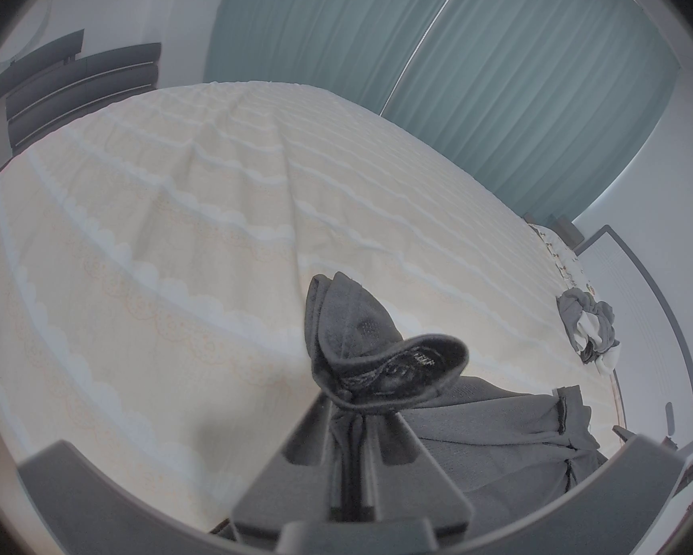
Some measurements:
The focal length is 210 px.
farther item, the point at (505, 252) vs the point at (320, 221):
The point at (505, 252).
depth reading for the point at (247, 179):
195 millimetres.
the point at (505, 252) ↔ the point at (320, 221) distance:
476 millimetres.
sensor-to-point at (183, 128) distance:
203 millimetres.
